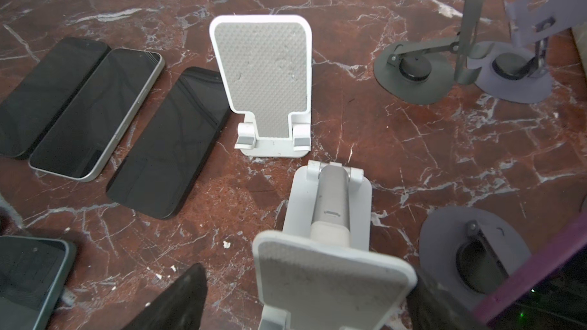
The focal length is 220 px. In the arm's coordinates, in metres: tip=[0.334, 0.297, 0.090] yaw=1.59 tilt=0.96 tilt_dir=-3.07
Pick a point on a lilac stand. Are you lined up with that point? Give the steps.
Lilac stand: at (512, 85)
Where the gripper would land, going straight down: (304, 274)
Gap right in the image: about 0.214 m
Gap up in the image: about 0.167 m
Image right, in the arm's axes = (cos(yaw), sin(yaw)) = (cos(1.59), sin(1.59)) = (-0.019, 1.000)
Image up, in the arm's axes = (-sin(yaw), cos(yaw)) = (-1.000, -0.019)
Move = gap right * image right + gap up * image up = 0.214 * (-0.019, 1.000) + 0.167 * (-1.000, -0.019) = (-0.171, 0.211) m
Target = tip + move = (0.334, 0.297) + (-0.171, 0.211) = (0.163, 0.508) m
Length of the move = sqrt((-0.171)^2 + 0.211^2) = 0.272 m
Lined up (within 0.02 m)? 0.272 >= 0.02, so no
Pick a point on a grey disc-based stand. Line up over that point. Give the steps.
Grey disc-based stand: at (412, 78)
Where the gripper would land, going straight down: (304, 274)
Gap right in the image: about 0.111 m
Gap up in the image: about 0.175 m
Image right, in the arm's axes = (cos(yaw), sin(yaw)) = (cos(1.59), sin(1.59)) = (-0.019, 1.000)
Image up, in the arm's axes = (-sin(yaw), cos(yaw)) = (-1.000, -0.019)
Move = gap right * image right + gap up * image up = 0.111 * (-0.019, 1.000) + 0.175 * (-1.000, -0.019) = (-0.177, 0.108) m
Target = tip + move = (0.334, 0.297) + (-0.177, 0.108) = (0.157, 0.405) m
Length of the move = sqrt((-0.177)^2 + 0.108^2) = 0.207 m
Lined up before the move (within 0.02 m)? 0.207 >= 0.02, so no
